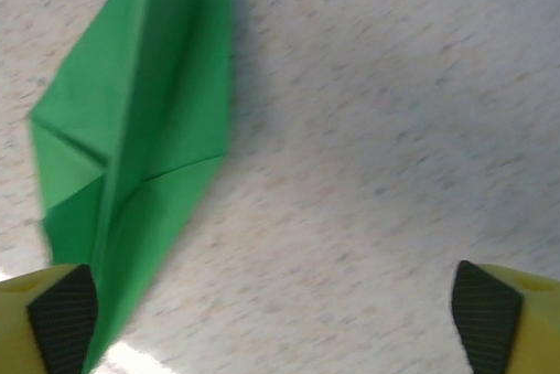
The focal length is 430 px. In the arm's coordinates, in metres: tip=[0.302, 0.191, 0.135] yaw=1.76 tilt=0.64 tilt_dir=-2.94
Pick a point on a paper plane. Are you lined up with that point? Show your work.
Paper plane: at (136, 143)
Going straight down, the gripper lands at: (276, 238)
Error right in the image ≈ -0.067 m
Error up in the image ≈ 0.047 m
Image right, in the arm's axes = (cos(yaw), sin(yaw)) = (cos(1.76), sin(1.76)) = (-0.188, 0.982)
Image up, in the arm's axes = (-sin(yaw), cos(yaw)) = (-0.982, -0.188)
Move = error right · image right + error up · image up = -0.067 · (-0.188, 0.982) + 0.047 · (-0.982, -0.188) = (-0.034, -0.075) m
Goal = tip + move = (0.302, 0.191) + (-0.034, -0.075) = (0.268, 0.116) m
Length of the move = √((-0.034)² + (-0.075)²) = 0.082 m
Lined up (within 0.02 m)? 0.082 ≥ 0.02, so no
